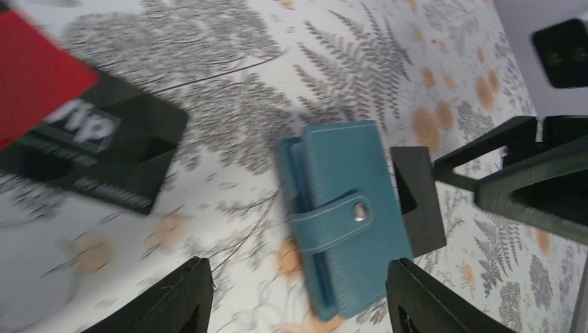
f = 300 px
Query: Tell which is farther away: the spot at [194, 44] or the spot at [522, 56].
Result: spot at [522, 56]
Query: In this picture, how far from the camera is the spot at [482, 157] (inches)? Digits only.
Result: 12.5
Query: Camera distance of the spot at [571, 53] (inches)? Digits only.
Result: 6.9
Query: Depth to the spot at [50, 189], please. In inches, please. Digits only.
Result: 4.4
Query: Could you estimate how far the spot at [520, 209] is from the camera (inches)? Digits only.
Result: 6.0
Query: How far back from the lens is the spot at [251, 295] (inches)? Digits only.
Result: 5.8
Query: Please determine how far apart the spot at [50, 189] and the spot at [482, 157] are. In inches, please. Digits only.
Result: 14.1
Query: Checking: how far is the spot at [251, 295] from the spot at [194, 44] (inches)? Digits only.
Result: 5.1
